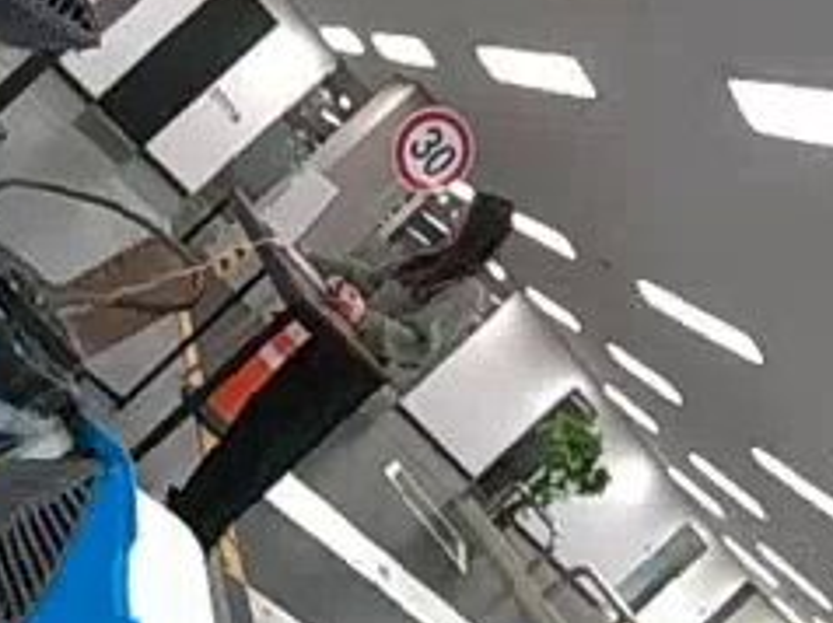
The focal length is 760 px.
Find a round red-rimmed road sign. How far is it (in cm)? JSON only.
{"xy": [428, 148], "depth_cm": 415.1}
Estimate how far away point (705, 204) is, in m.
3.976
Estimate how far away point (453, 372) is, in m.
8.401
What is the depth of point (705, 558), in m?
7.832
